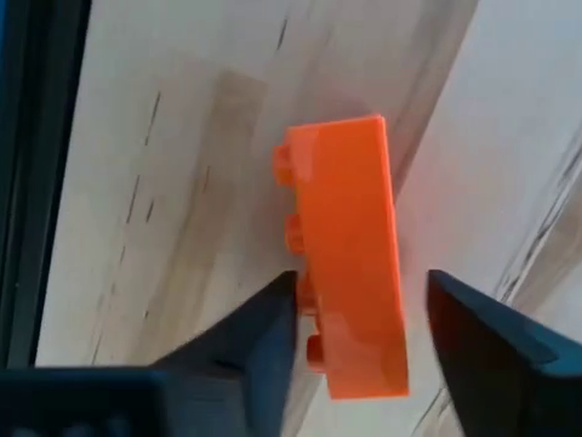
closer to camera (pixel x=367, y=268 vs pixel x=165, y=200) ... pixel x=367, y=268
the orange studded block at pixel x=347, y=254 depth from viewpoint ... 8.3 centimeters
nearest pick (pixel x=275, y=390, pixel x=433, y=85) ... pixel x=275, y=390
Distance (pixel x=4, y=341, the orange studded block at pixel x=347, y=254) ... 13.4 centimeters
